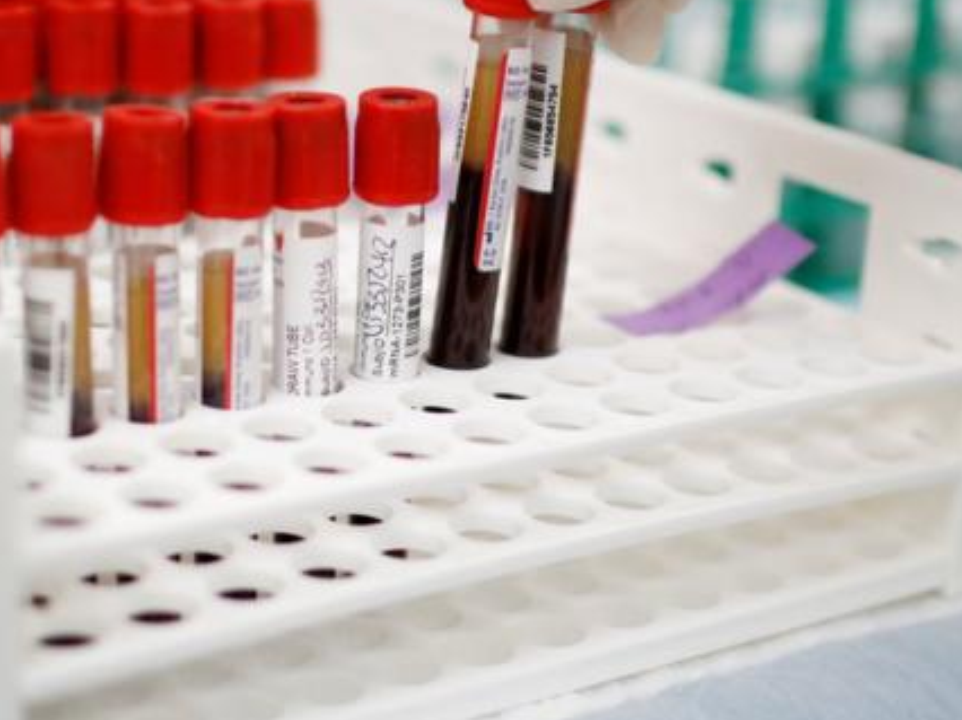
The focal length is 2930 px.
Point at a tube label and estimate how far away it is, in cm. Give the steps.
Location: (502, 159)
Endpoints: (488, 269), (518, 46)
Apparent size = sqrt((518 - 488)**2 + (269 - 46)**2) = 225 px
True size ~ 4.5 cm
Depth = focal length * true size / apparent size = 2930 * 4.5 / 225 = 58.6 cm
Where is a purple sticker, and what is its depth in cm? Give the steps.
Location: (723, 285)
Endpoints: (626, 332), (807, 238)
Apparent size = sqrt((807 - 626)**2 + (332 - 238)**2) = 204 px
True size ~ 4.4 cm
Depth = focal length * true size / apparent size = 2930 * 4.4 / 204 = 63.2 cm
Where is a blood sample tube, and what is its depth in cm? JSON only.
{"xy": [486, 134], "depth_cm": 58.3}
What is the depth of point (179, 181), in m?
0.552
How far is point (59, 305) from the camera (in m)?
0.530
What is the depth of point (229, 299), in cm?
55.9
